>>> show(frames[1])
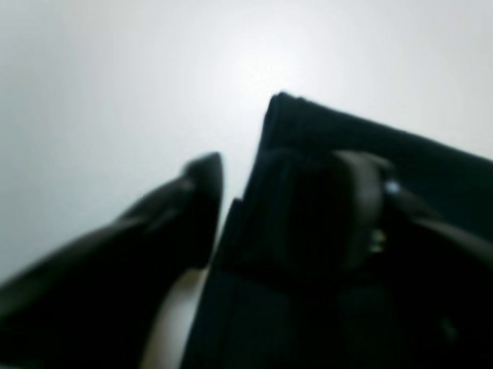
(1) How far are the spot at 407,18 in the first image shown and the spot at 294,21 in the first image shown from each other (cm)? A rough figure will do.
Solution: 7
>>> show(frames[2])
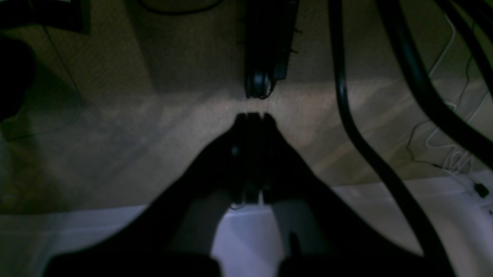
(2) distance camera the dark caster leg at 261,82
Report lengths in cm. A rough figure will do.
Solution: 58
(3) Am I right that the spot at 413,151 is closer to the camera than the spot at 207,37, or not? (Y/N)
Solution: N
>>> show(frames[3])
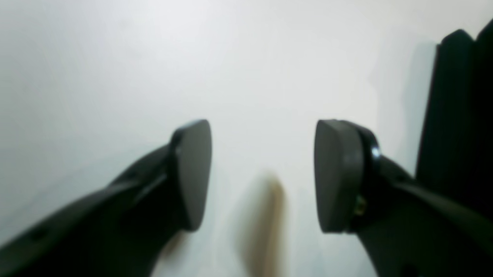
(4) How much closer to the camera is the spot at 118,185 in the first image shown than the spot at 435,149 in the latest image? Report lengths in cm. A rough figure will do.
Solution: 4
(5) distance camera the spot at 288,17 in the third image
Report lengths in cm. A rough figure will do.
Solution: 16
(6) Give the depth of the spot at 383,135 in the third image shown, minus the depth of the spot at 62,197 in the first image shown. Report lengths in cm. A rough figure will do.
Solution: 3
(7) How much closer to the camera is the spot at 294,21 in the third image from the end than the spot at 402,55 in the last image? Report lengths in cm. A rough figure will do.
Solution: 3
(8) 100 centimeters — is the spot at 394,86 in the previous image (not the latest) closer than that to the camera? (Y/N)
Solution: Y
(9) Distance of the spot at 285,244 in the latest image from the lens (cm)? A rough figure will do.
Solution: 15
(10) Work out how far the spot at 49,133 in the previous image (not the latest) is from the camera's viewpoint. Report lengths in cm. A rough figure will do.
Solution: 68
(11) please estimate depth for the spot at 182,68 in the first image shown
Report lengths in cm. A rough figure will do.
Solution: 16
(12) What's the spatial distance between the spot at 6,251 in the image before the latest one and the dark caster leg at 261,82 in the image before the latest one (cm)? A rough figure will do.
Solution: 123
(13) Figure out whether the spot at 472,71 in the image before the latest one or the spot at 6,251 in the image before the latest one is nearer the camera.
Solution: spot at 472,71 in the image before the latest one
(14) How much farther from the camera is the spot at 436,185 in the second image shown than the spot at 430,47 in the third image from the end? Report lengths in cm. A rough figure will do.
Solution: 89
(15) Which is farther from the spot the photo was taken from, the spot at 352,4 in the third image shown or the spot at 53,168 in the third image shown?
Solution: spot at 352,4 in the third image shown
